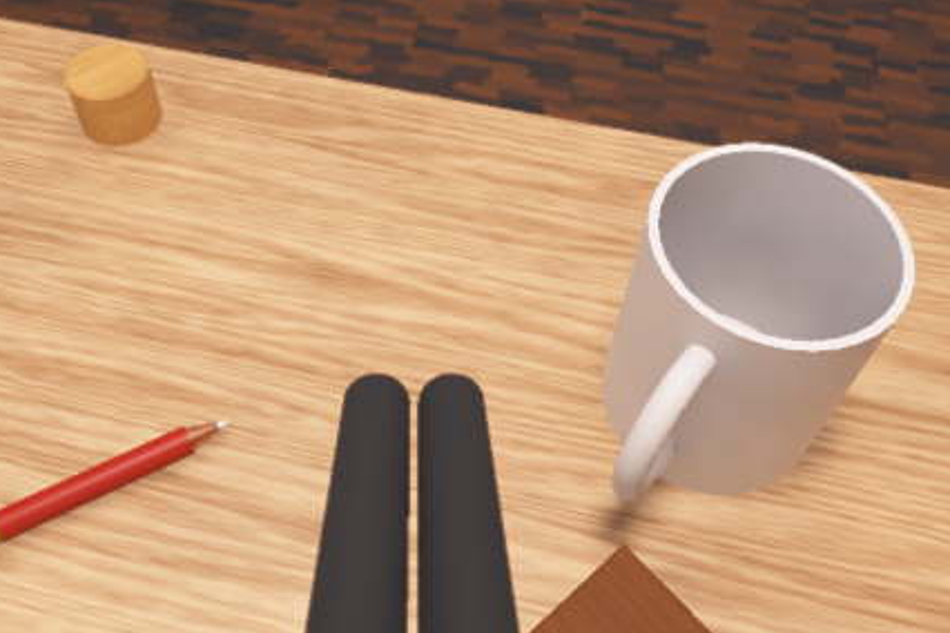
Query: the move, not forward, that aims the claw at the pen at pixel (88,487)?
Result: left by 11.5 centimeters and down by 11.7 centimeters
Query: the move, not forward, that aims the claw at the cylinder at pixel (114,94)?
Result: left by 13.3 centimeters and up by 0.3 centimeters
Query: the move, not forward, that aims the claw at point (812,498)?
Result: right by 14.3 centimeters and down by 12.9 centimeters
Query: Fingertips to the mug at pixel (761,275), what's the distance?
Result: about 27.5 centimeters
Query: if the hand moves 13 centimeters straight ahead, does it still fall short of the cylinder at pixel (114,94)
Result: yes
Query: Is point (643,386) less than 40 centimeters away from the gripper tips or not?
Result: yes
